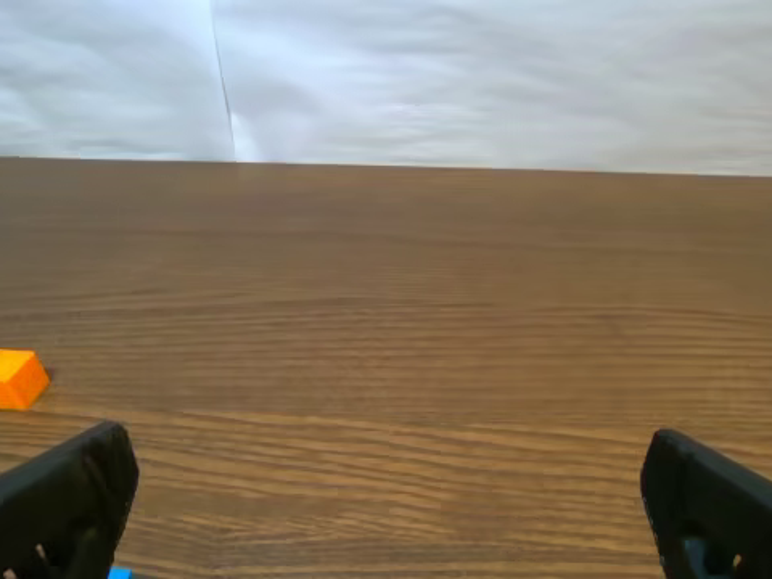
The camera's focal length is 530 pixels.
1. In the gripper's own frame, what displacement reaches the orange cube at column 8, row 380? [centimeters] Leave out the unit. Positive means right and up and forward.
-23.2, -12.1, 17.6
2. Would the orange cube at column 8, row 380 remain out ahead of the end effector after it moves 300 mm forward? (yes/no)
No.
